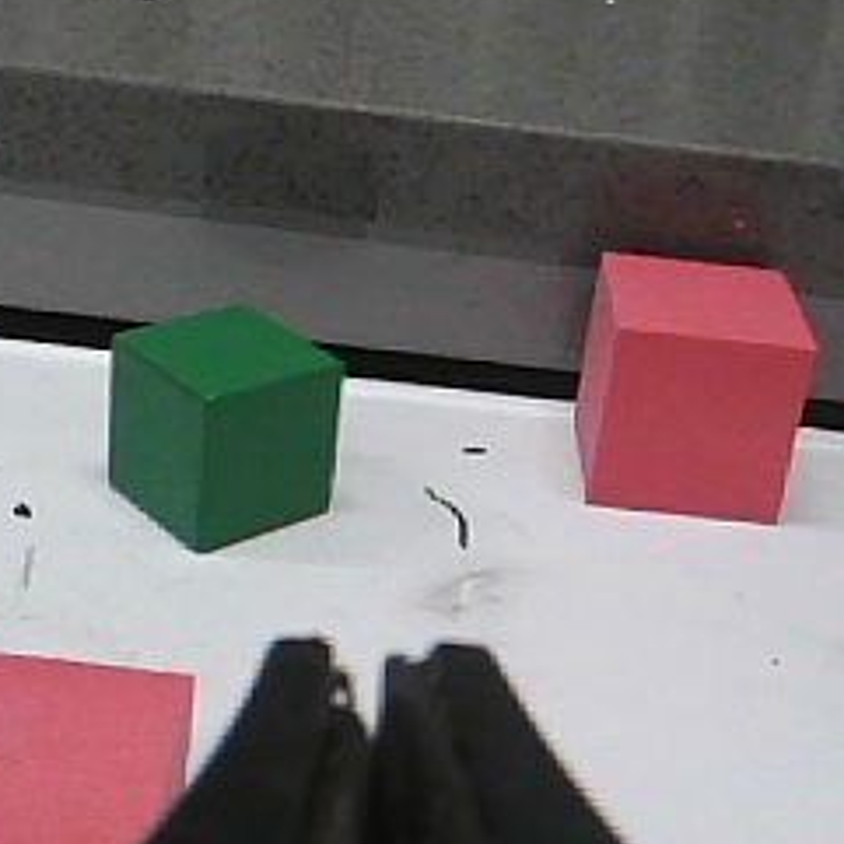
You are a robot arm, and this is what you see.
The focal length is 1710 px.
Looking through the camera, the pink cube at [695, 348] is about 497 mm away.
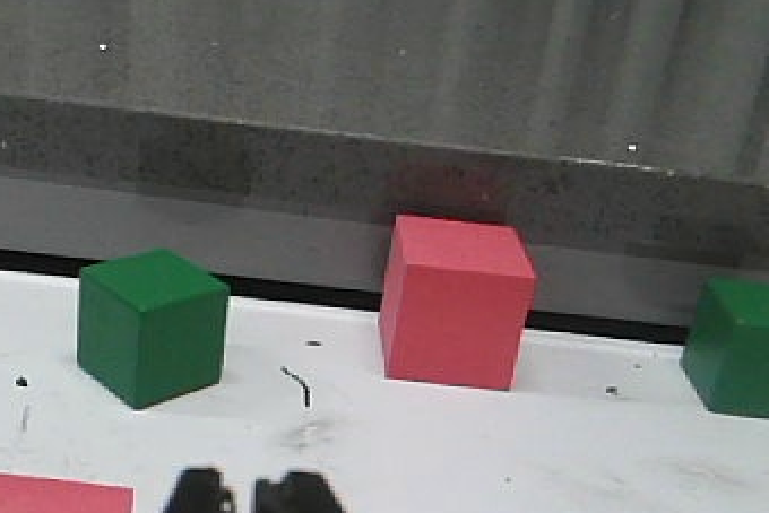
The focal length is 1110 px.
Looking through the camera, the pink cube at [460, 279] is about 496 mm away.
